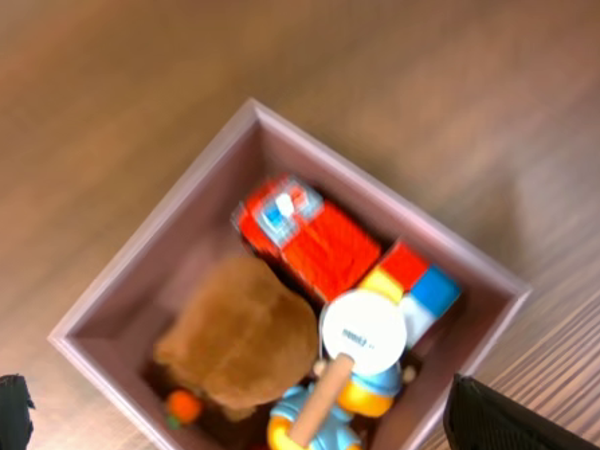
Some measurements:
- In the approach direction, what's the distance between the fingertips and the multicoloured cube seen at 407,280 in cm?
- 17.0 centimetres.
- I need to know whether the brown plush seen at 236,349 is less than 13 centimetres from the hand's fingertips.
- Nope.
- Looking at the image, is the multicoloured cube seen at 407,280 situated on the gripper's left or right?
- Right.
